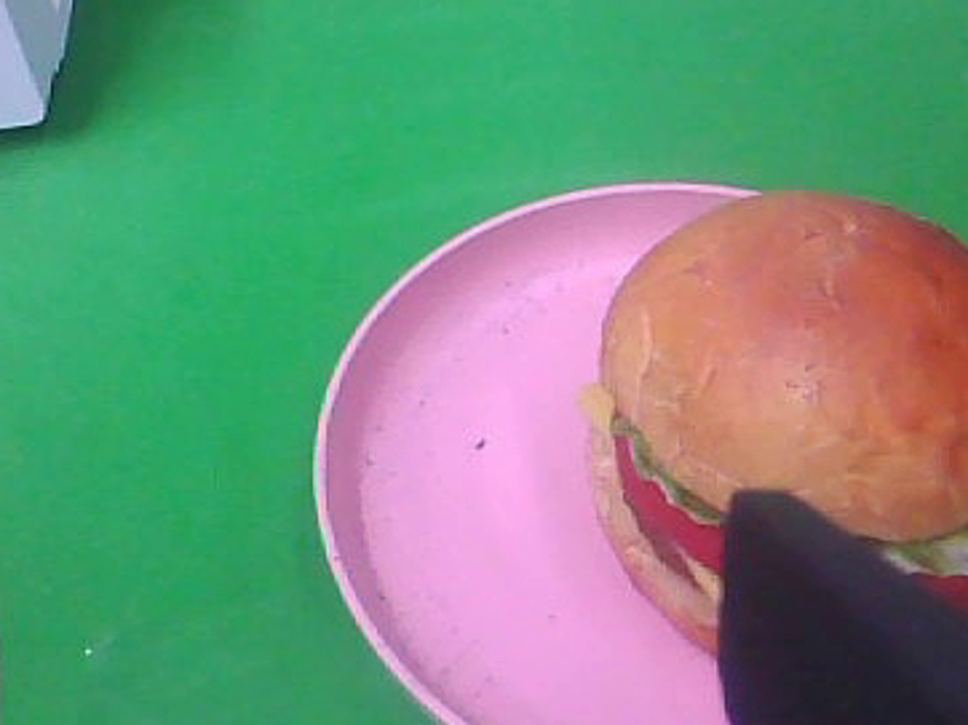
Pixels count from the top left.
Does reaching the burger @ (830, 381) mean moving the hand left or right? Answer in a sentence.
Horizontally, the burger @ (830, 381) is offset from the gripper to the right.

Need depth of the burger @ (830, 381) from the camera. Answer in a sentence.
The distance from the camera to the burger @ (830, 381) is 30.3 cm.

